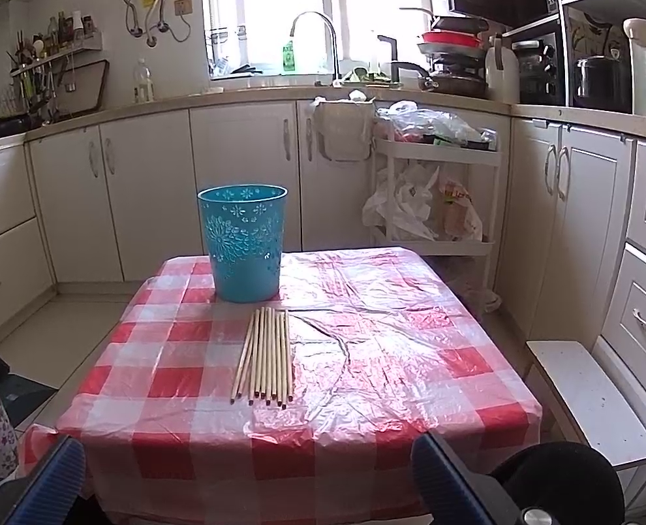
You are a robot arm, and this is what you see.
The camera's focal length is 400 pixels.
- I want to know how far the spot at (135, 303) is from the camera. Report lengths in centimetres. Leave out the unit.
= 58
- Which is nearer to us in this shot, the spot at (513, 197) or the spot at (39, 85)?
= spot at (513, 197)
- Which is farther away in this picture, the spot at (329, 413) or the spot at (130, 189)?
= spot at (130, 189)
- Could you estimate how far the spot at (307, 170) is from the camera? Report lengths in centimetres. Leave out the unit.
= 137
